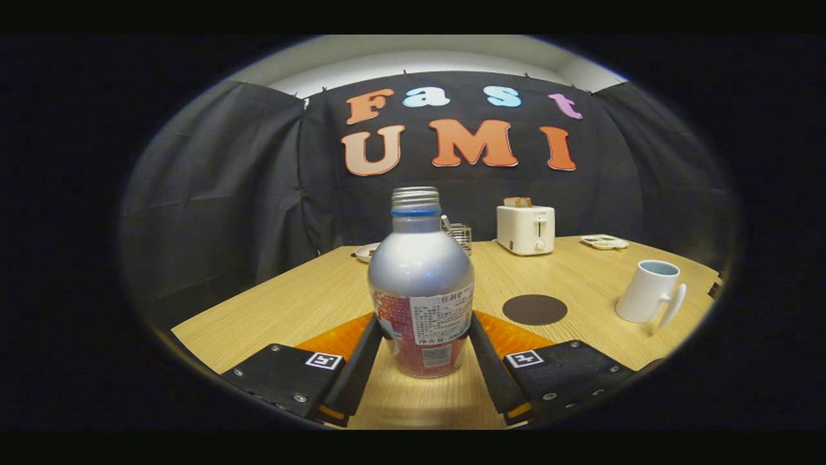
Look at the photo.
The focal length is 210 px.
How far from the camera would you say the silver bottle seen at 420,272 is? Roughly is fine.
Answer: Estimated at 11 centimetres.
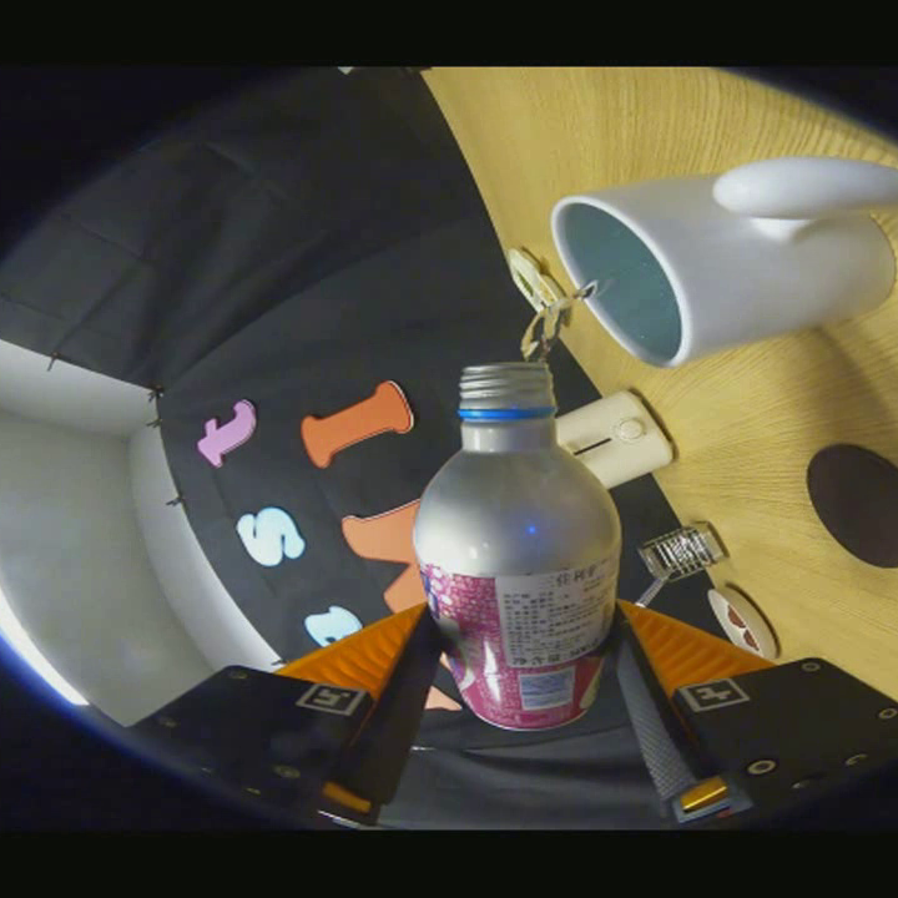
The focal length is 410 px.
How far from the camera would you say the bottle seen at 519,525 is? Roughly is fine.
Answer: Estimated at 10 centimetres.
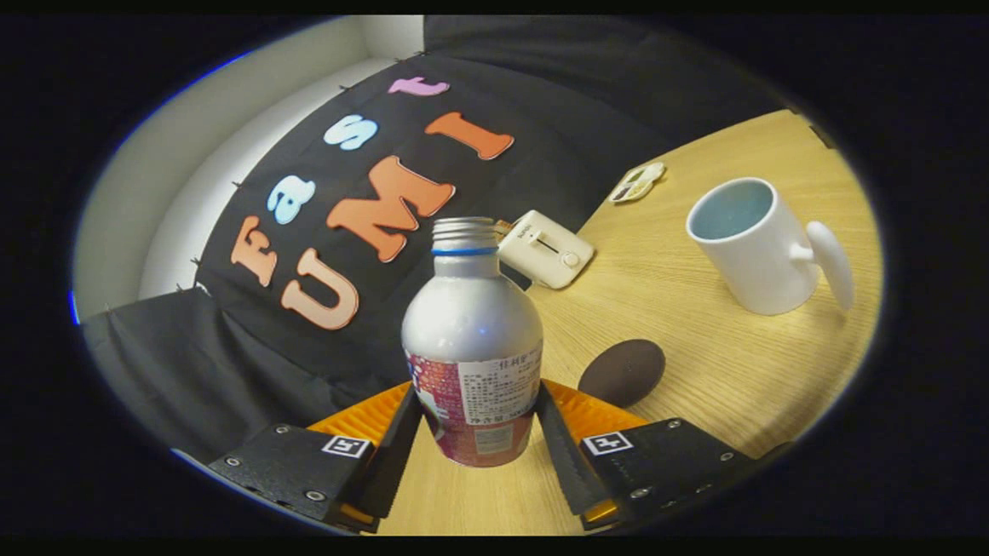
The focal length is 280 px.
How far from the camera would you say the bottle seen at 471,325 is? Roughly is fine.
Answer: Estimated at 10 centimetres.
